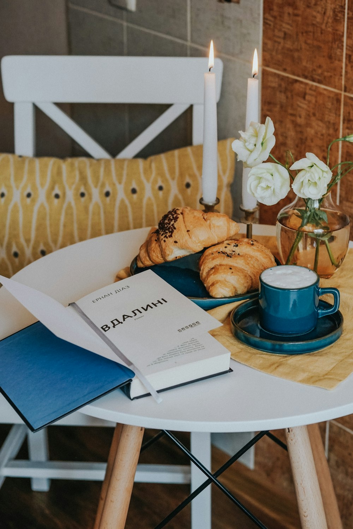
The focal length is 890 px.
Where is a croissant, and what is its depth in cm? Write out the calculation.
Pixel: (184, 235)
Opposite edges: (138, 252), (229, 218)
Span in pixels = sqrt((229 - 138)^2 + (252 - 218)^2) = 97 px
Physical span: about 14.4 cm
Distance = focal length * physical span / span in pixels = 890 * 14.4 / 97 = 132.1 cm
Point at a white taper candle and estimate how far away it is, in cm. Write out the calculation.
Pixel: (210, 136)
Opposite edges: (208, 202), (211, 41)
Span in pixels = sqrt((211 - 208)^2 + (202 - 41)^2) = 161 px
Physical span: about 24.3 cm
Distance = focal length * physical span / span in pixels = 890 * 24.3 / 161 = 134.3 cm
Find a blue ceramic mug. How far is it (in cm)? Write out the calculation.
Pixel: (291, 300)
Opposite edges: (258, 300), (339, 300)
Span in pixels = 339 - 258 = 81 px
Physical span: about 10.3 cm
Distance = focal length * physical span / span in pixels = 890 * 10.3 / 81 = 113.2 cm
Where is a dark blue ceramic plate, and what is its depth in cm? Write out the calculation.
Pixel: (189, 281)
Opposite edges: (134, 259), (255, 297)
Span in pixels = sqrt((255 - 134)^2 + (297 - 259)^2) = 127 px
Physical span: about 18.7 cm
Distance = focal length * physical span / span in pixels = 890 * 18.7 / 127 = 131.0 cm
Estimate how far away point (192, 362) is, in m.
1.08
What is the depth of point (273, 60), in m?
1.70
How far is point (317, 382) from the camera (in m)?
1.09
